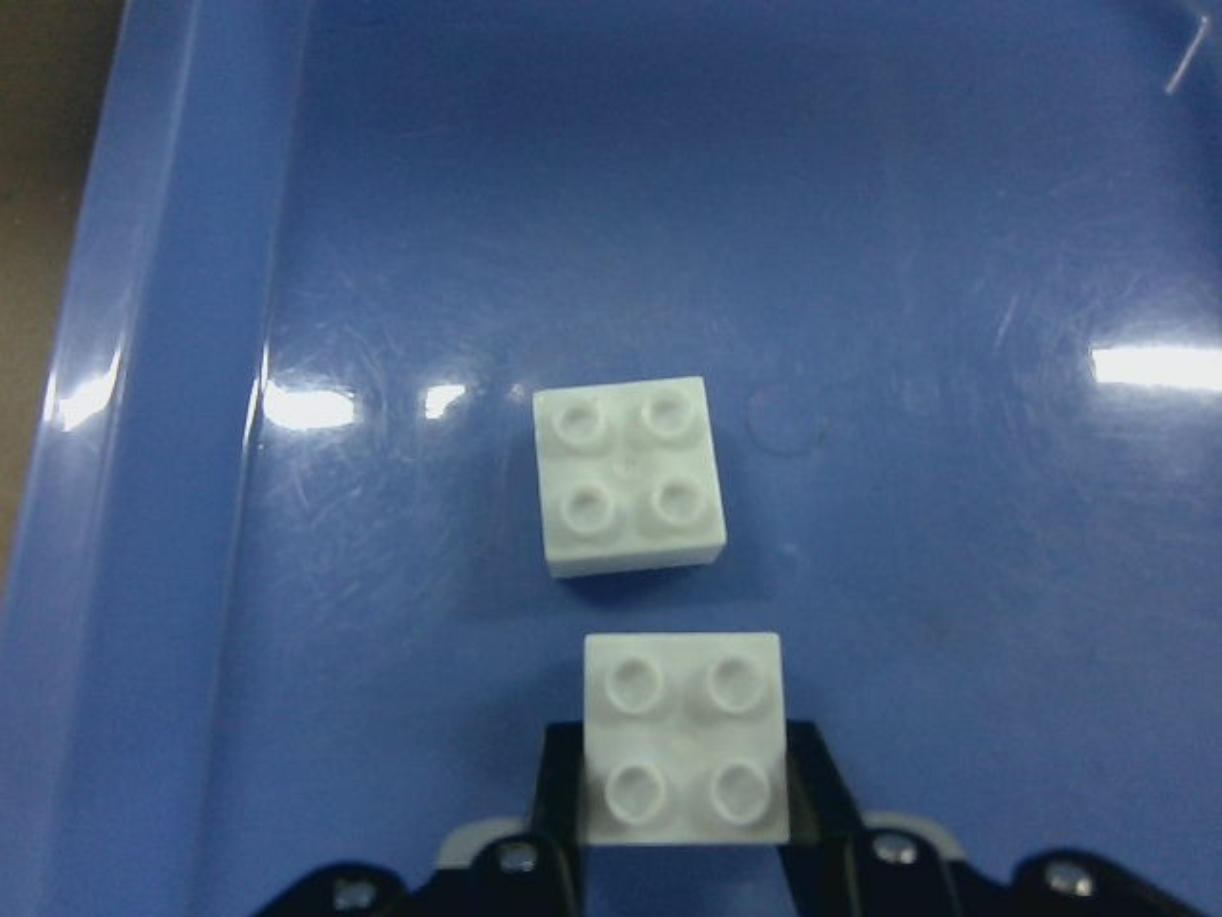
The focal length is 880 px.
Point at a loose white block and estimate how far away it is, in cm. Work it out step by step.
Location: (627, 476)
Opposite edges: (619, 384), (638, 570)
Span in the image = sqrt((638 - 619)^2 + (570 - 384)^2) = 187 px
Real span: about 3.4 cm
Distance from the camera = focal length * real span / span in the image = 880 * 3.4 / 187 = 16.0 cm
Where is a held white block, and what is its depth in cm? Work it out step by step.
Location: (684, 736)
Opposite edges: (684, 633), (684, 845)
Span in the image = 845 - 633 = 212 px
Real span: about 3.1 cm
Distance from the camera = focal length * real span / span in the image = 880 * 3.1 / 212 = 12.9 cm
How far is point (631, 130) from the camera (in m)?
0.20
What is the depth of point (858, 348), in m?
0.19
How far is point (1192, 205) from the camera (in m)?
0.20
